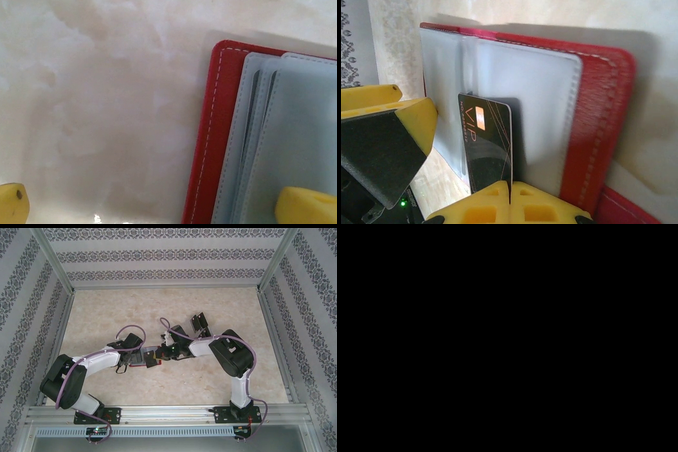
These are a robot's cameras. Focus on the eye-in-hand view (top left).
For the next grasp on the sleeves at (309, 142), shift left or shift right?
Right
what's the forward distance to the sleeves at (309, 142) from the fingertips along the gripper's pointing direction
0.9 centimeters
